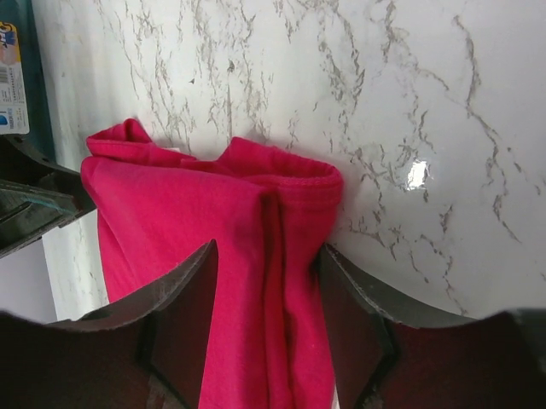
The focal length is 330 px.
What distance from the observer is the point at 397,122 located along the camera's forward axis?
0.388ft

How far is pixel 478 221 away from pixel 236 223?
92 millimetres

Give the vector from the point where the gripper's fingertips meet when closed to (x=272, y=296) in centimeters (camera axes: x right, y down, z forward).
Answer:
(0.2, 2.1, 0.3)

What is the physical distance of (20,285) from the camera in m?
0.69

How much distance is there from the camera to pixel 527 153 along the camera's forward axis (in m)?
0.09

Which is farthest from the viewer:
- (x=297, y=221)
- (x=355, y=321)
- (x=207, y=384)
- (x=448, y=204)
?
(x=207, y=384)

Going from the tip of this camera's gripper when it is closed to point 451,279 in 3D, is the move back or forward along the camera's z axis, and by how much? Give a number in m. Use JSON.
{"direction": "back", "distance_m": 0.034}

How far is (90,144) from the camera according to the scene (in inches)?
10.67

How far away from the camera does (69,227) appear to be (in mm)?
474

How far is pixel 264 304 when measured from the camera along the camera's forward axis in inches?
6.03

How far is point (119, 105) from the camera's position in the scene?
10.93 inches

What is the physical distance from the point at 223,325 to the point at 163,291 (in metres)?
0.09

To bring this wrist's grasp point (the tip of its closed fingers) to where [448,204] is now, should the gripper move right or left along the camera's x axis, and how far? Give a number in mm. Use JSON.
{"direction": "right", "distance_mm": 61}

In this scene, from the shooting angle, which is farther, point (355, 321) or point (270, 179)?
point (270, 179)

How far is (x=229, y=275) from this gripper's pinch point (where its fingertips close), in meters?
0.03

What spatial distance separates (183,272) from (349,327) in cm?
5.4

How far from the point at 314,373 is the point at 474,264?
0.293 feet

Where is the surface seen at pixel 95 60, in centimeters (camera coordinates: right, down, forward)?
(-15.9, -13.1, 29.7)

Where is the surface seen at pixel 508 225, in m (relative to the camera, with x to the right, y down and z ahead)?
(0.072, 0.006, 0.101)

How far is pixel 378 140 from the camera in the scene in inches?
4.90

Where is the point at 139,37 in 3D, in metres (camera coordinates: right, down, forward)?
(-0.093, -0.119, 0.234)

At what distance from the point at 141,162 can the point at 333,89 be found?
15.4cm

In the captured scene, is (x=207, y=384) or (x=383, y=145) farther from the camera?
(x=207, y=384)

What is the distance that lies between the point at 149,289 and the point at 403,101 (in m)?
0.10

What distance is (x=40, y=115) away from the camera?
0.43m

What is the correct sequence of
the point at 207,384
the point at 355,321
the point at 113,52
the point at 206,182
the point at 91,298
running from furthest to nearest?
the point at 91,298, the point at 113,52, the point at 207,384, the point at 206,182, the point at 355,321

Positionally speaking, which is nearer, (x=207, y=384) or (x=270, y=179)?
(x=270, y=179)
